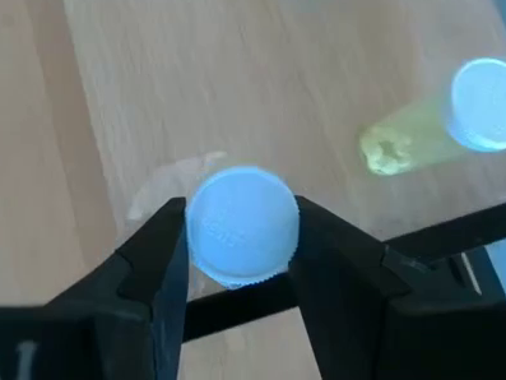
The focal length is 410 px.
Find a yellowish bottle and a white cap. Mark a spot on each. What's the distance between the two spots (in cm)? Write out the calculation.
Yellowish bottle: at (481, 117), depth ≈ 11.3 cm
White cap: at (242, 207), depth ≈ 9.4 cm
Gap in the image plane ≈ 7.1 cm
Depth gap = 11.3 - 9.4 = 1.9 cm
Straight-line distance = √(gap in the image plane² + depth gap²) = √(7.1² + 1.9²) = 7.3 cm
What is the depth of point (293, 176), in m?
0.17
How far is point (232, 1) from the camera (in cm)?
18.4
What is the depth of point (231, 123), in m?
0.17
